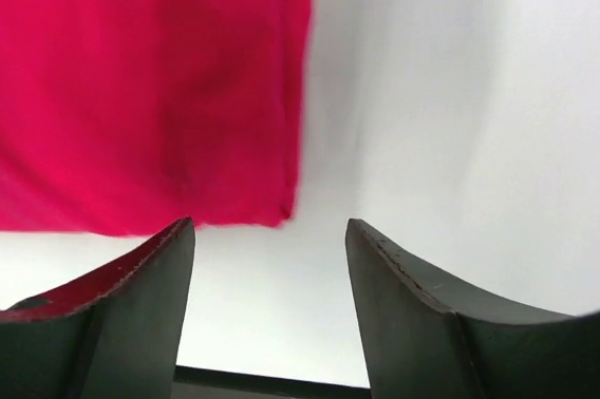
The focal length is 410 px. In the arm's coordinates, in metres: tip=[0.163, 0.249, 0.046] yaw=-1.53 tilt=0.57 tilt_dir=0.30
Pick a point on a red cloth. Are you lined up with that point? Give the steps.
Red cloth: at (116, 64)
Going straight down, the gripper lands at: (280, 201)
Offset right in the image: about -0.063 m
Offset up in the image: about 0.057 m
Image right, in the arm's axes = (cos(yaw), sin(yaw)) = (cos(-1.53), sin(-1.53)) = (0.041, -0.999)
Image up, in the arm's axes = (-sin(yaw), cos(yaw)) = (0.999, 0.041)
Move = offset right * image right + offset up * image up = -0.063 * (0.041, -0.999) + 0.057 * (0.999, 0.041) = (0.054, 0.065) m
Goal = tip + move = (0.163, 0.249) + (0.054, 0.065) = (0.217, 0.314) m
Distance to move = sqrt(0.054^2 + 0.065^2) = 0.085 m
Lined up (within 0.02 m)? 0.085 >= 0.02, so no
